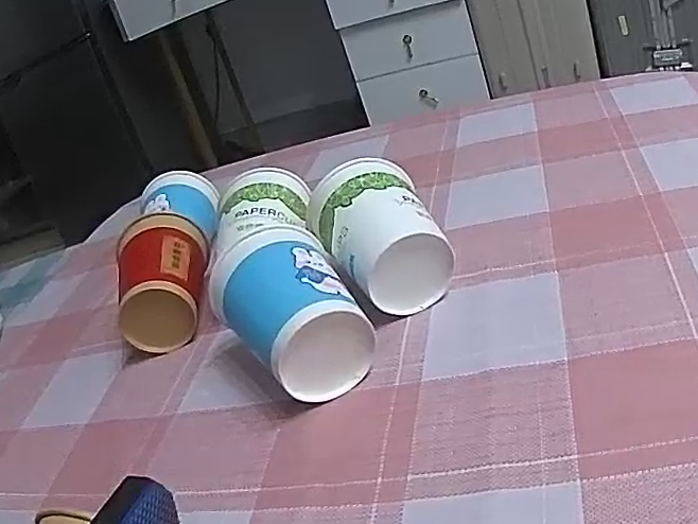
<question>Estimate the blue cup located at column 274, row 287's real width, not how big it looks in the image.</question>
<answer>Roughly 57 mm</answer>
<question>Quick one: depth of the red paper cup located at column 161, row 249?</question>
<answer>Roughly 409 mm</answer>
